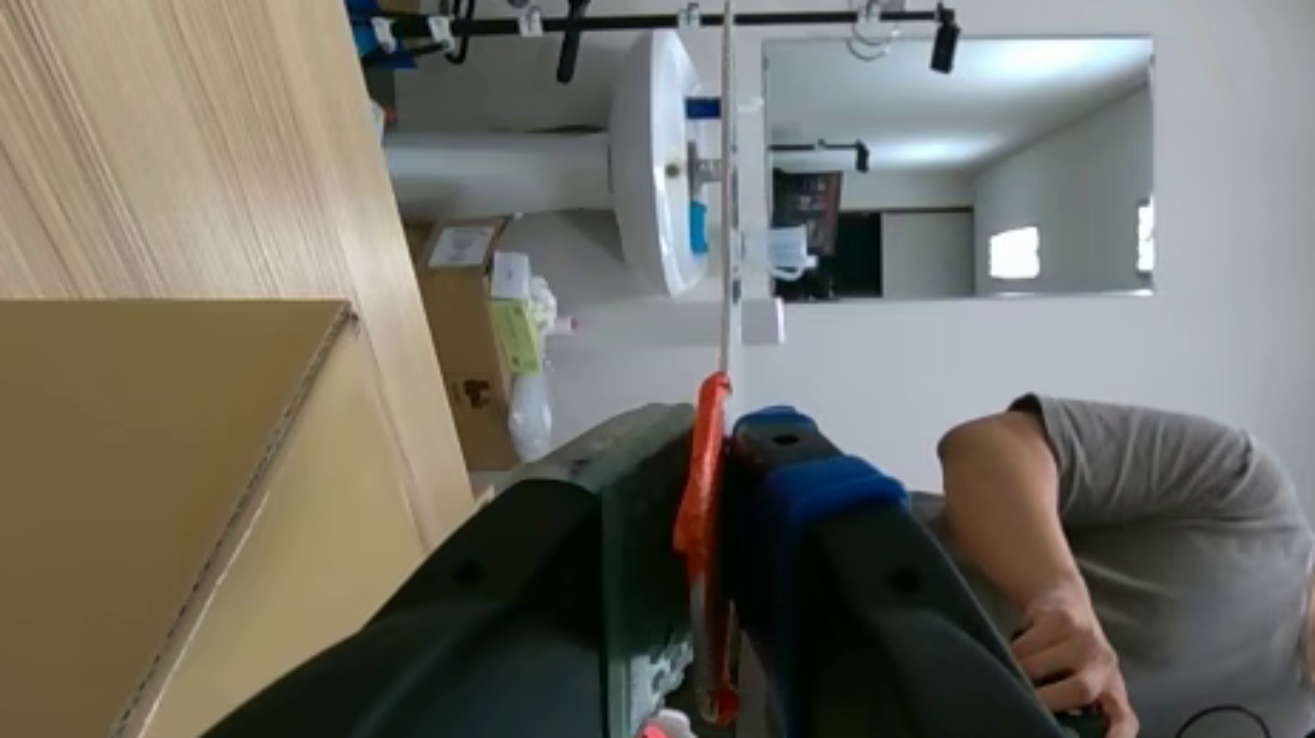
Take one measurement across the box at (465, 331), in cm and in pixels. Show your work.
True size ≈ 48.6 cm
Edges: (459, 223), (474, 470)
Size in pixels = sqrt((474 - 459)^2 + (470 - 223)^2) = 247 px
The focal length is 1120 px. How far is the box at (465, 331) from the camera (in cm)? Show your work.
Distance = focal length * true size / size in pixels = 1120 * 48.6 / 247 = 220.4 cm
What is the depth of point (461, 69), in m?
2.289
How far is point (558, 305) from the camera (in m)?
2.296
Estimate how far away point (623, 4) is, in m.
2.371
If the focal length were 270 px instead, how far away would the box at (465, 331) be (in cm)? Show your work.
Distance = focal length * true size / size in pixels = 270 * 48.6 / 247 = 53.1 cm
